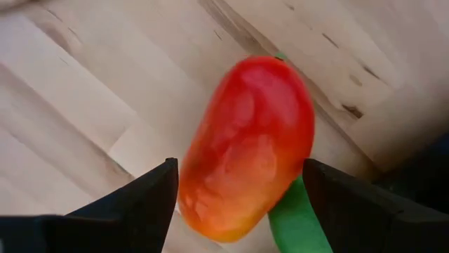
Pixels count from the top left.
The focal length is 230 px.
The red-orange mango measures 53mm across.
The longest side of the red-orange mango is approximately 88mm.
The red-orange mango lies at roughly 100mm from the camera.
